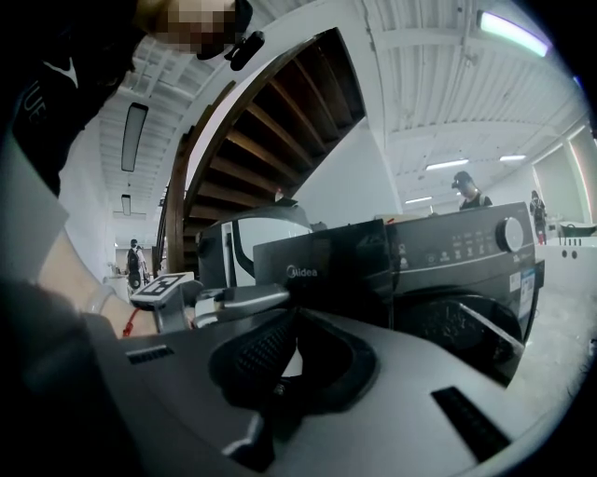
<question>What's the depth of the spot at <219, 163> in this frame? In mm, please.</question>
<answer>Approximately 1072 mm.</answer>
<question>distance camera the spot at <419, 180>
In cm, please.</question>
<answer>Approximately 305.7 cm.</answer>
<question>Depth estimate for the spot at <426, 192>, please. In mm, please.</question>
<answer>Approximately 3294 mm.</answer>
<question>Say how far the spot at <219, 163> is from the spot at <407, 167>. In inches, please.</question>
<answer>Approximately 157.8 in.</answer>
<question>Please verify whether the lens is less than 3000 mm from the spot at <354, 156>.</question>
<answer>Yes.</answer>
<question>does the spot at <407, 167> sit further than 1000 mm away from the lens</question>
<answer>Yes.</answer>
